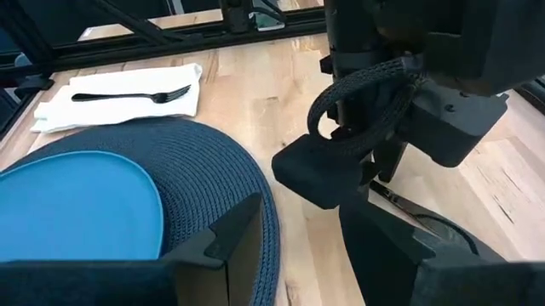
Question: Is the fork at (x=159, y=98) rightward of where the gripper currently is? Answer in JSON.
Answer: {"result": false}

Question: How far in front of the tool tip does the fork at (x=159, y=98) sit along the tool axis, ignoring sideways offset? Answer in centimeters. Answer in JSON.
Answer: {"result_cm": 32.6}

